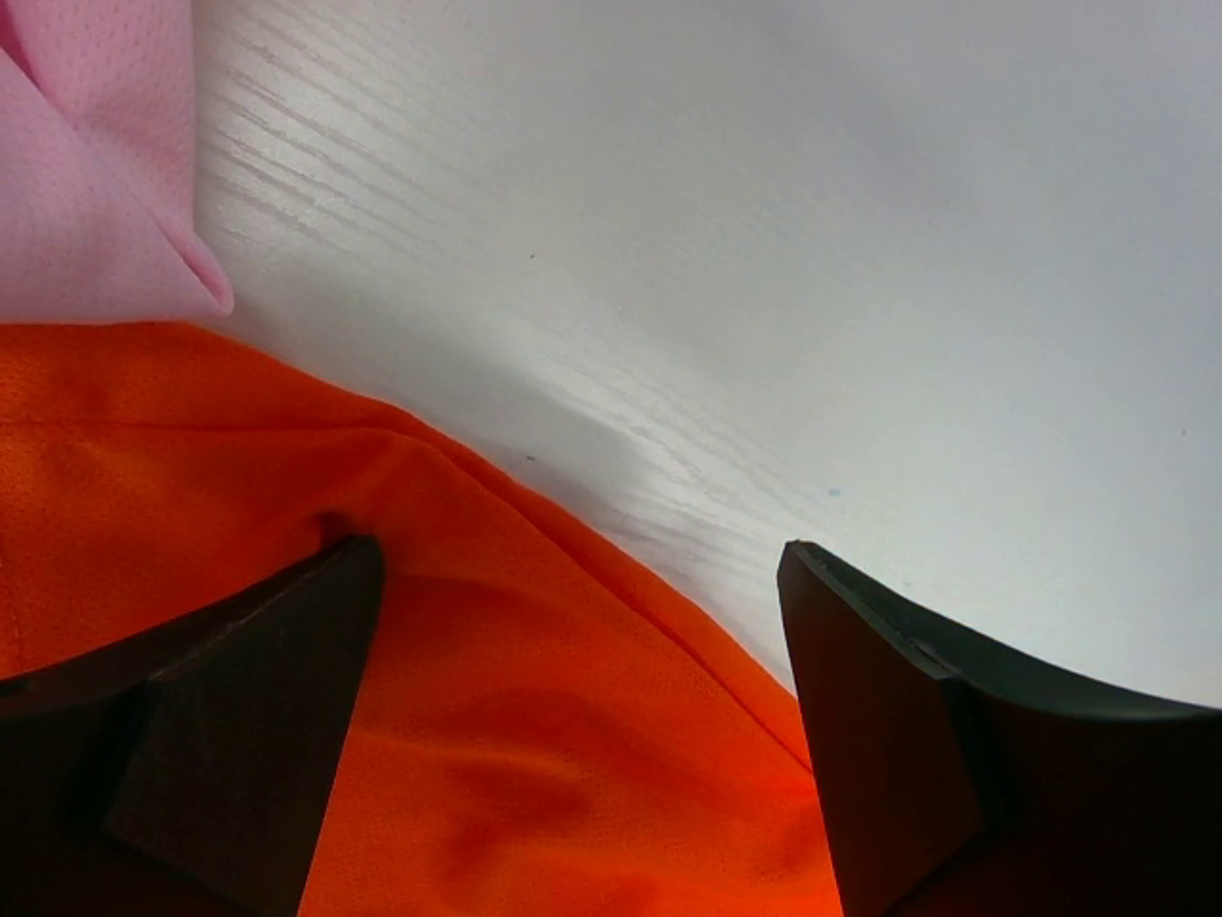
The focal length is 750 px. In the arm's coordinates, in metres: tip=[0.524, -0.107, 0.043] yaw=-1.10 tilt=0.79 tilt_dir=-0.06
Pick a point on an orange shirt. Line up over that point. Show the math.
Orange shirt: pixel (516, 726)
Where the gripper would land: (551, 538)
Gap right in the picture ≈ -0.007 m
Gap up in the picture ≈ -0.047 m
Picture right, in the arm's axes = (cos(yaw), sin(yaw)) = (cos(-1.10), sin(-1.10)) = (0.454, -0.891)
Picture up, in the arm's axes = (-sin(yaw), cos(yaw)) = (0.891, 0.454)
Move = gap right × picture right + gap up × picture up = -0.007 × (0.454, -0.891) + (-0.047) × (0.891, 0.454) = (-0.045, -0.015) m
Target = tip + move = (0.524, -0.107) + (-0.045, -0.015) = (0.479, -0.122) m
Distance to move = √((-0.045)² + (-0.015)²) = 0.047 m
Lined up already (within 0.02 m)? 0.047 ≥ 0.02, so no
